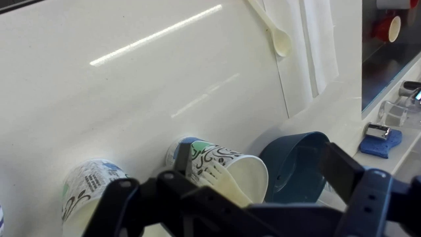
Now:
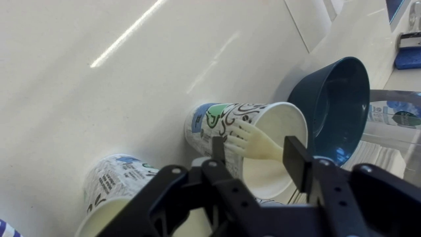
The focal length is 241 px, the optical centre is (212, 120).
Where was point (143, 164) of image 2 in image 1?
[125, 175]
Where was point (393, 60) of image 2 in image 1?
[359, 143]
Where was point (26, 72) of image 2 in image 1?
[56, 73]
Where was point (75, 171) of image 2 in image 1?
[63, 164]
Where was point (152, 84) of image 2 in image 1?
[153, 108]
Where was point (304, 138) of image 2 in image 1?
[263, 189]
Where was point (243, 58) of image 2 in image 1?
[233, 108]
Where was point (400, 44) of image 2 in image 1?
[367, 132]
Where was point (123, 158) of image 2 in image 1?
[109, 164]
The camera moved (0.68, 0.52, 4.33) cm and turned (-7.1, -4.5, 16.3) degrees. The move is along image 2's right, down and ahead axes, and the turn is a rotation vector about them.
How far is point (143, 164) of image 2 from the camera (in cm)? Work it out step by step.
Same point in image 1: (125, 175)
Lens distortion: small
Without the rotation = (125, 175) rotated by (7.1, 4.5, -16.3) degrees = (161, 162)
Shift in x = 161 − 143 = 18 px
Pixels from centre = 161 − 212 = -51 px
Depth = (focal length × move right − pixels from centre × move ahead) / shift = (241 × 0.68 − (-51) × 4.33) / 18 = (163.88 − (-220.83)) / 18 = 384.71 / 18 = 21.4 cm
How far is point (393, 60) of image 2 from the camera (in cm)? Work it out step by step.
Same point in image 1: (359, 143)
Lens distortion: small
Without the rotation = (359, 143) rotated by (7.1, 4.5, -16.3) degrees = (384, 66)
Shift in x = 384 − 393 = -9 px, too small to triangulate
Depth ≈ 61.6 cm
